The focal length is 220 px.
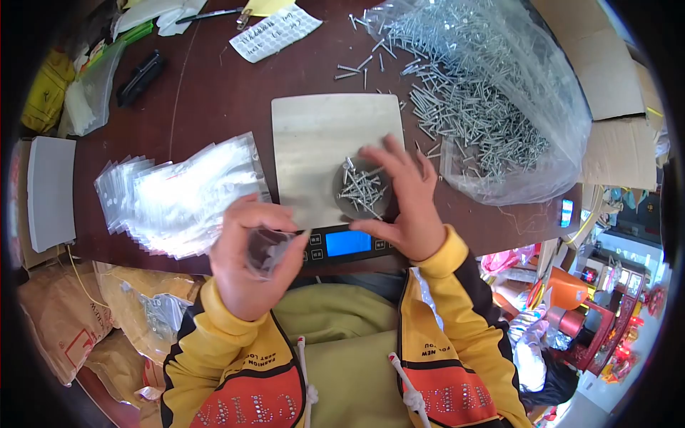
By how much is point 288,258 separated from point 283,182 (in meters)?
0.10

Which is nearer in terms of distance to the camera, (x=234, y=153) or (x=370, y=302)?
(x=234, y=153)

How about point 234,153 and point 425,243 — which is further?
point 234,153

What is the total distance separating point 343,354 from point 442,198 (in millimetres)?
266

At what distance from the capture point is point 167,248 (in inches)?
9.71

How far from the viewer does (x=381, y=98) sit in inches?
9.93

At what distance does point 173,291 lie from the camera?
248 mm

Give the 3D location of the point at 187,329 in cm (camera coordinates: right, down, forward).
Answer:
(-18.3, 13.8, 18.1)

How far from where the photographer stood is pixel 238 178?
26.5 centimetres

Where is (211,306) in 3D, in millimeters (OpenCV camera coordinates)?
(-125, 89, 168)

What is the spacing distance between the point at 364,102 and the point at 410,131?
9.4 centimetres

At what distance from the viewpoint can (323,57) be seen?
263 millimetres

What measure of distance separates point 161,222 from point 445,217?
44.3cm

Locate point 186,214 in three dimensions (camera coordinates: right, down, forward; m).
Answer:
(-0.219, 0.003, 0.250)

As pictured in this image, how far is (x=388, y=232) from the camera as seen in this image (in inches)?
9.26

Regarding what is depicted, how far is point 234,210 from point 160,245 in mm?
223

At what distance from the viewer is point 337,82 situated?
27.2 cm

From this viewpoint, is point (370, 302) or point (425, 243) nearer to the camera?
point (425, 243)

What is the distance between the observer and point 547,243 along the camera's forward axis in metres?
0.48

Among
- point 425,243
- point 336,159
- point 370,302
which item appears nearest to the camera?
point 425,243

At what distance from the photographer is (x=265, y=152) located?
26.8 centimetres

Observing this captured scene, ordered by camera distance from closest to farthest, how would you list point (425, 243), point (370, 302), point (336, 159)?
point (425, 243) < point (336, 159) < point (370, 302)

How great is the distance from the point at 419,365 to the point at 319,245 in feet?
0.64
